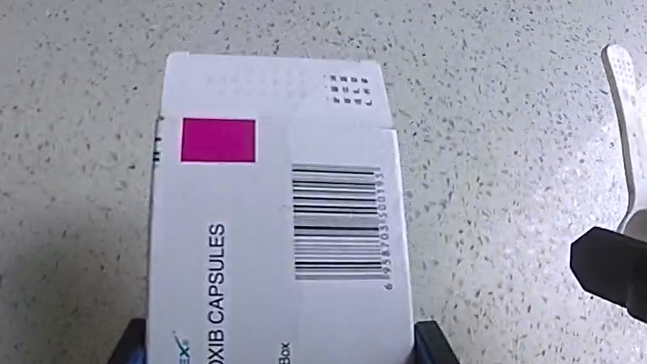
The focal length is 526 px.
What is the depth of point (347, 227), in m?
0.109
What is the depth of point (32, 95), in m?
0.219
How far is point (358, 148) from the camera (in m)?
0.117
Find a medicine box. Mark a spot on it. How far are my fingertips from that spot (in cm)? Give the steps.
Where the fingertips would meet: at (277, 327), depth ≈ 13.1 cm
Medicine box: at (281, 329), depth ≈ 10.1 cm
Ahead = object depth − fingertip depth = 10.1 − 13.1 = -3.0 cm
Right of the fingertips ≈ 0.1 cm
Down from the fingertips ≈ -0.8 cm
Total distance = √(ahead² + right² + down²) = √((-3.0)² + 0.1² + (-0.8)²) = 3.1 cm
